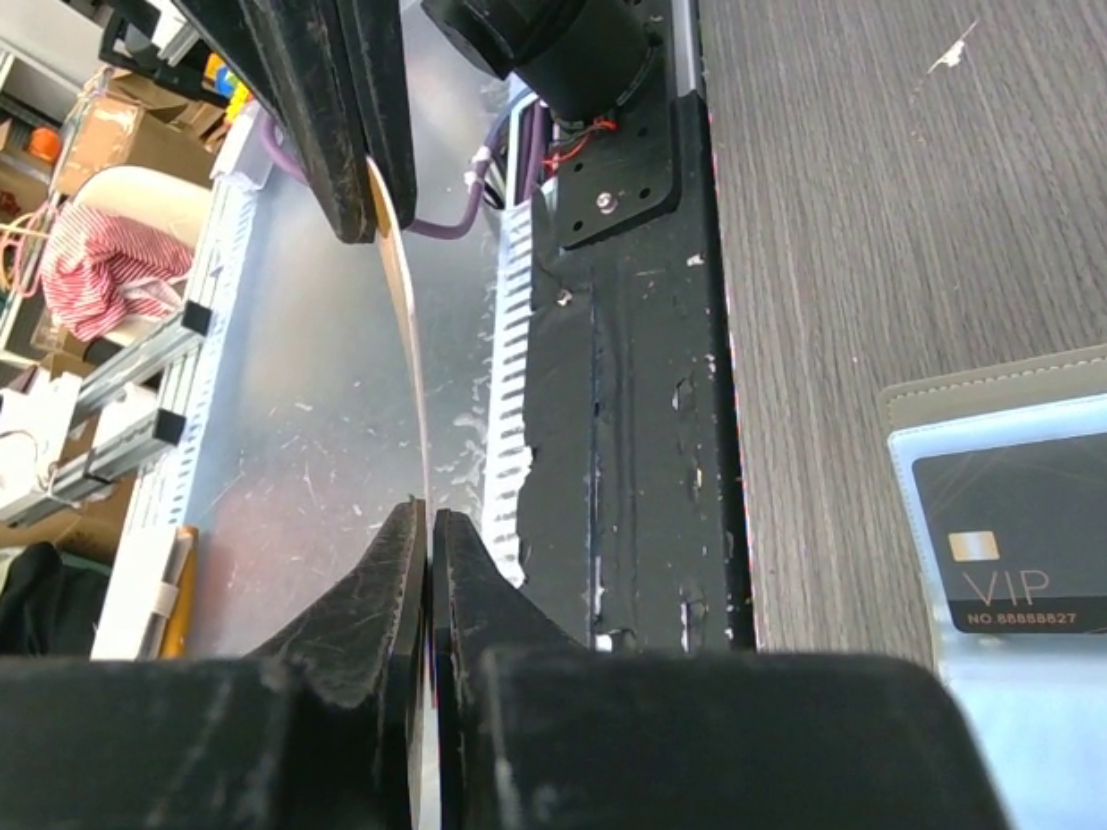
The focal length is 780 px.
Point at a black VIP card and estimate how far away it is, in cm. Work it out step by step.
Pixel: (1063, 517)
Edge pixels: (1056, 440), (1056, 632)
Apparent size = 632 - 440 = 192 px
Actual size ≈ 5.3 cm
Distance = focal length * actual size / apparent size = 780 * 5.3 / 192 = 21.5 cm
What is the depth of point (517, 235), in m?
0.45
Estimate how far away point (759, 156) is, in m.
0.35
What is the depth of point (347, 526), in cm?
47.2
